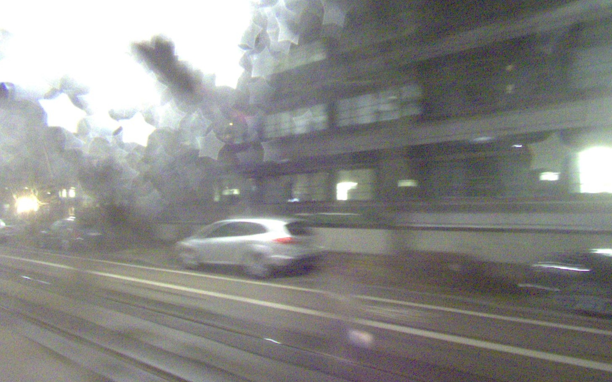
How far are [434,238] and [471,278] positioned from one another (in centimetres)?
483

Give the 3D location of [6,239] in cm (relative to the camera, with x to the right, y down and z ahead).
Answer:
(-1729, 270, 2275)

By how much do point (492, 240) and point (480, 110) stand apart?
32.1 feet

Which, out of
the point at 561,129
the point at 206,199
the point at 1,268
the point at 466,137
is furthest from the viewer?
the point at 206,199

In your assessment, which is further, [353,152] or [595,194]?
[353,152]

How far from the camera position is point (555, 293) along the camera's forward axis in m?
8.11

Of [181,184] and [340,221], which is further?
[181,184]

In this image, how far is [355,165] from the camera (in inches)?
909

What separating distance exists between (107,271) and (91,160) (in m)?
34.3

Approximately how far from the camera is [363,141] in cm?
2426

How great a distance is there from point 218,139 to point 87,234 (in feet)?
59.5

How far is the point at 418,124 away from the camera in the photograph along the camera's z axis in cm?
2244

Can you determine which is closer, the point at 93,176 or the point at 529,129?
the point at 529,129

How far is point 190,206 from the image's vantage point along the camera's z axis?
103 feet

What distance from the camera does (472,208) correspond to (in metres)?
20.8

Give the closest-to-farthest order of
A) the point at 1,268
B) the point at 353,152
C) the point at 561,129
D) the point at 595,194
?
1. the point at 1,268
2. the point at 595,194
3. the point at 561,129
4. the point at 353,152

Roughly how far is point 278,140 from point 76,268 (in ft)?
54.3

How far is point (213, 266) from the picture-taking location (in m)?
11.2

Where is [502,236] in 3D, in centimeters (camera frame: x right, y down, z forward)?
(524, 119, 1172)

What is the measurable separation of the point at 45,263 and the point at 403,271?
10853 millimetres

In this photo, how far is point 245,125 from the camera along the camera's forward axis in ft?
96.7

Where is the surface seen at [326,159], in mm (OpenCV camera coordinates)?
(1177, -1850, 25845)

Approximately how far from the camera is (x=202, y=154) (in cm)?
3207
